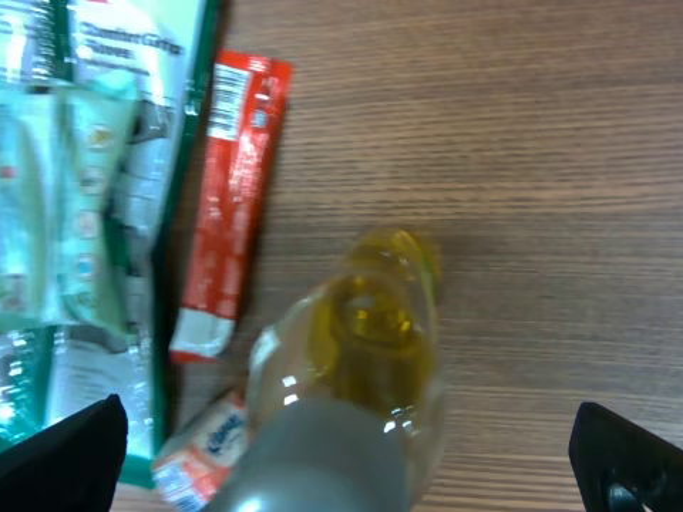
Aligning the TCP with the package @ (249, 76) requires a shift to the left.
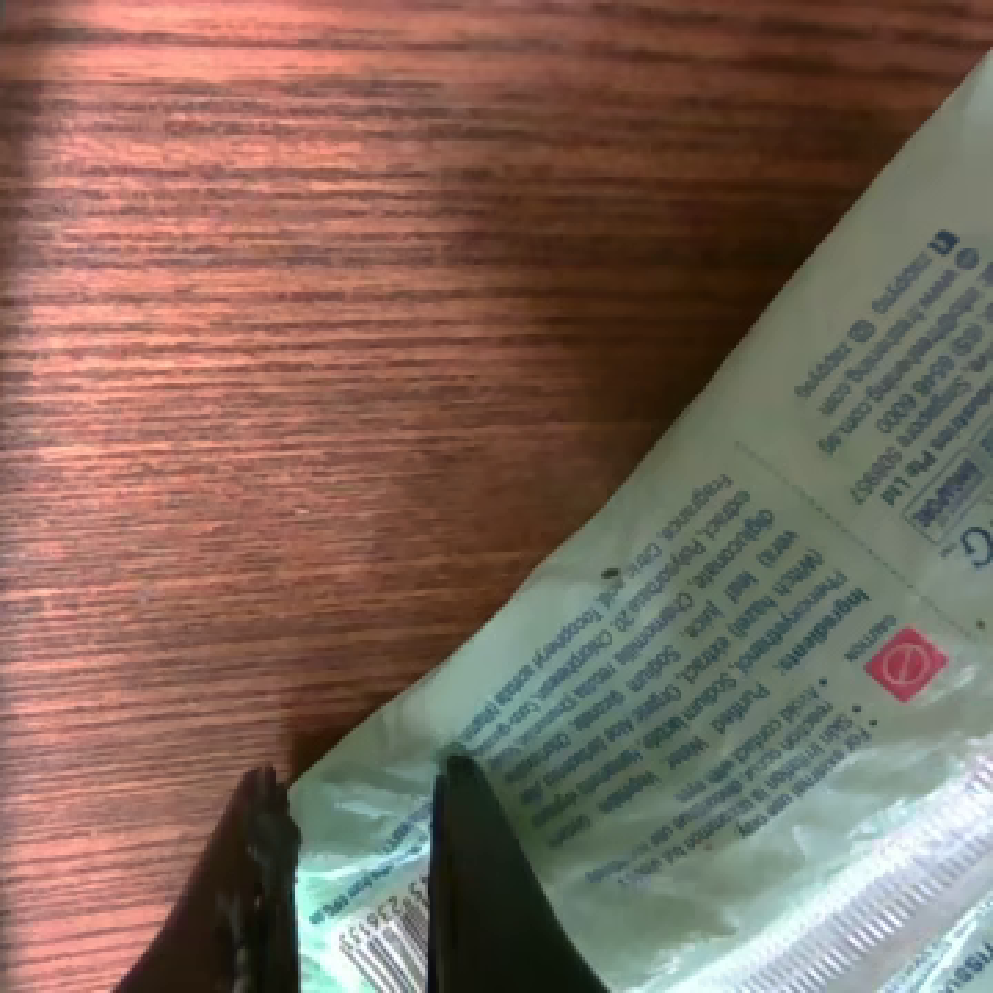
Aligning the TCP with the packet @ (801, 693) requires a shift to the right.
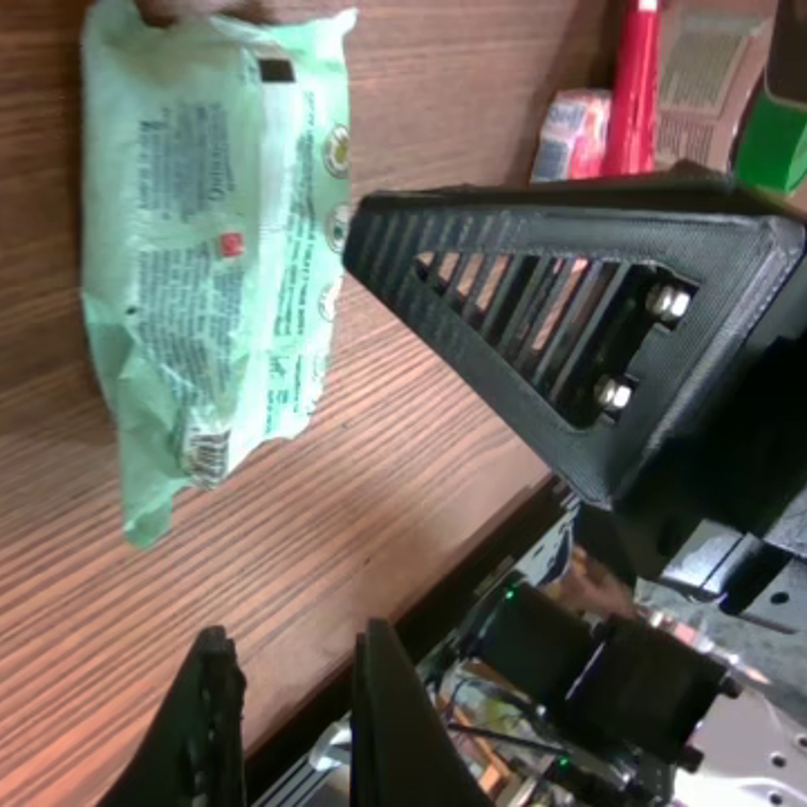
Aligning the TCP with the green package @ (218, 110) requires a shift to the left.
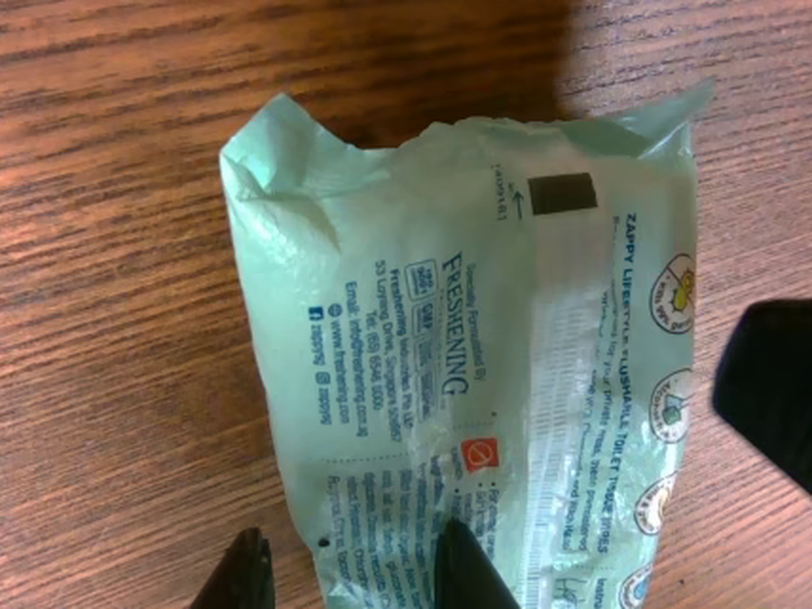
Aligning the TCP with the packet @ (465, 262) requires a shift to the right.
